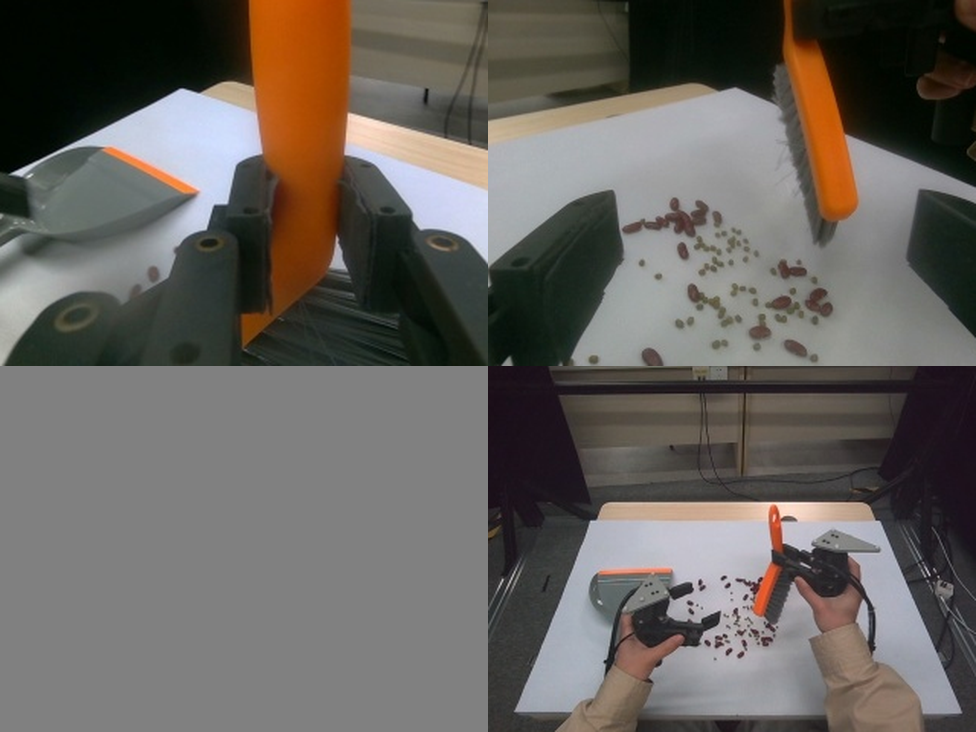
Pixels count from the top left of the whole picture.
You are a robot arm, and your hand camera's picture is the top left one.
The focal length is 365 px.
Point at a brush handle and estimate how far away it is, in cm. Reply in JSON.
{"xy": [301, 91], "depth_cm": 8.5}
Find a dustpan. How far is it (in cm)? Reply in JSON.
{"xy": [95, 191], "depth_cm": 41.1}
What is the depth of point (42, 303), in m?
0.298
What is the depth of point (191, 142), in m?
0.482
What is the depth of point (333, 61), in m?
0.084
